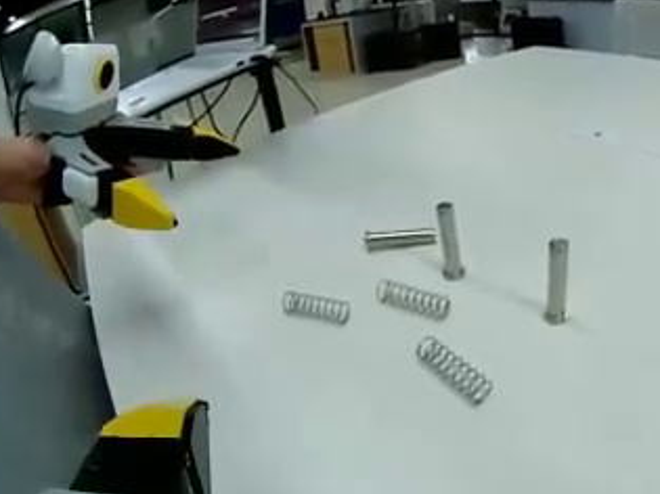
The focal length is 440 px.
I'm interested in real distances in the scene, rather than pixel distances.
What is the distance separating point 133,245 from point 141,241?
12 millimetres

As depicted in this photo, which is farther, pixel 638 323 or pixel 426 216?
pixel 426 216

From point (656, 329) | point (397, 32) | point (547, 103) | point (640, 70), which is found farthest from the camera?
point (397, 32)

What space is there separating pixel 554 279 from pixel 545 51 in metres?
1.03

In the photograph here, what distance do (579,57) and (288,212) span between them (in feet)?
2.87

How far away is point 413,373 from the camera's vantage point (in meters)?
0.25

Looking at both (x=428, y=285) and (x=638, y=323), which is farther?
(x=428, y=285)

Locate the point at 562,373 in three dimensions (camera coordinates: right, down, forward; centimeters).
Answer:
(12.5, 7.4, 21.6)

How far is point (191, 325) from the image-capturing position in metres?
0.35

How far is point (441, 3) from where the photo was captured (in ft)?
15.36

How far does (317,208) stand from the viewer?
469mm

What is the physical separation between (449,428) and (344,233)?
0.23 m

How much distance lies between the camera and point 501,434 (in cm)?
19.9

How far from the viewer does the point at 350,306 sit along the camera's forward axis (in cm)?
31.9

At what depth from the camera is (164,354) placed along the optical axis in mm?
326

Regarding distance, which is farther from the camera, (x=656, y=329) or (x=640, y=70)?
(x=640, y=70)

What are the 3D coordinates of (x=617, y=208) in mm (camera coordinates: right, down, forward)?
(250, -33, 331)

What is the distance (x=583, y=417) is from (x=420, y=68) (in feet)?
16.34

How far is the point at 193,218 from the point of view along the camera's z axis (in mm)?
534

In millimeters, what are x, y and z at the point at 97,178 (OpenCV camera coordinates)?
(-158, -41, 265)

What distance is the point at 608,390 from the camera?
0.20m

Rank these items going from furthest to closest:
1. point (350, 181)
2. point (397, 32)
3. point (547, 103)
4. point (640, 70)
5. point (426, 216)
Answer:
point (397, 32)
point (640, 70)
point (547, 103)
point (350, 181)
point (426, 216)

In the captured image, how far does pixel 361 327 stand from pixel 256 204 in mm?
268
